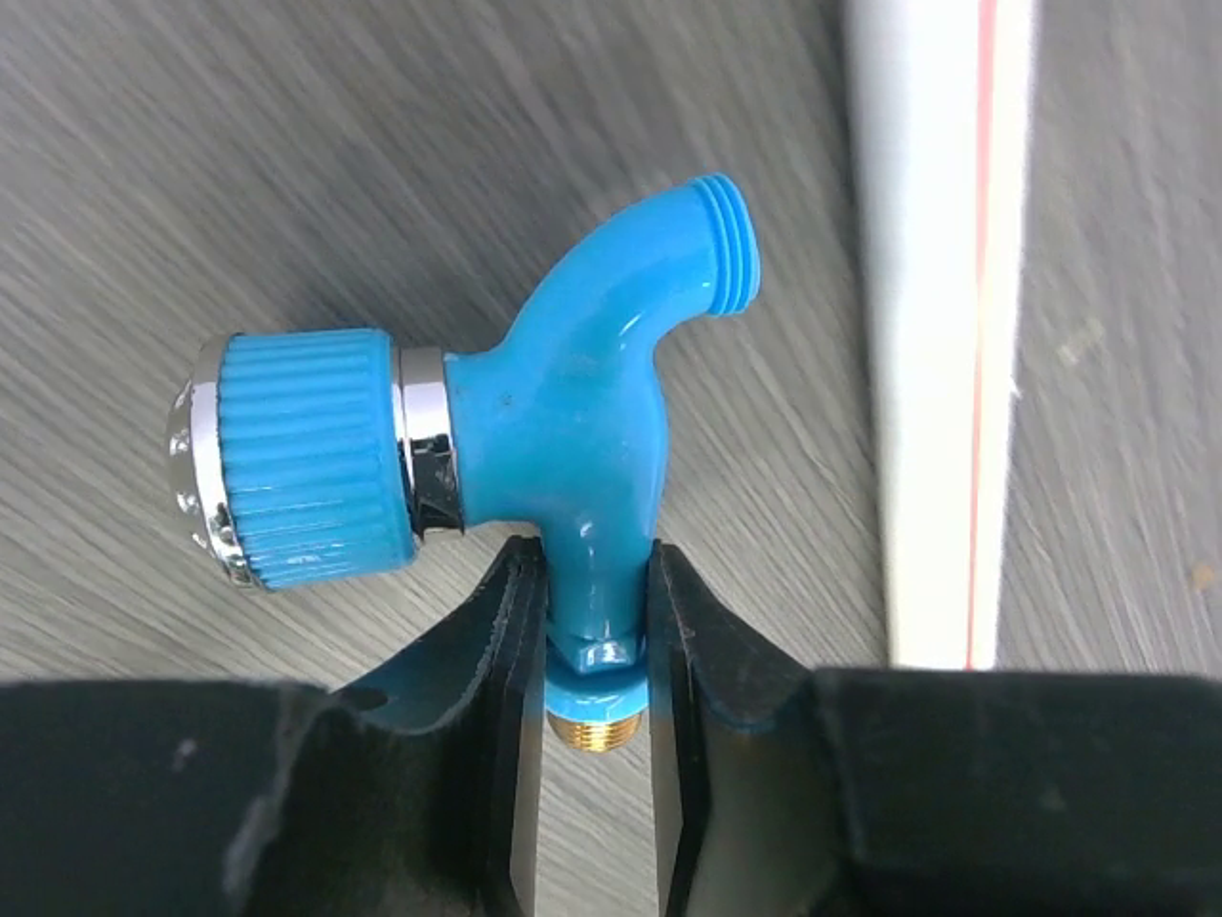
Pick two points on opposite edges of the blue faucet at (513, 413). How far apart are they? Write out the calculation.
Real span ≈ 6.4 cm
Edge pixels: (236, 338), (665, 454)
Span in the image = √((665 − 236)² + (454 − 338)²) = 444 px
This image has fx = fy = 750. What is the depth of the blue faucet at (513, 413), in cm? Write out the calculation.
Depth = focal length × real span ÷ span in the image = 750 × 6.4 ÷ 444 = 10.8 cm
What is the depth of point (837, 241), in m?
0.145
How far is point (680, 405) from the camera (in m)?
0.156
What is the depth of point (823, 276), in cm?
14.8
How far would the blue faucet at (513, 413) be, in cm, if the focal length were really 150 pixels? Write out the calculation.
Depth = focal length × real span ÷ span in the image = 150 × 6.4 ÷ 444 = 2.2 cm
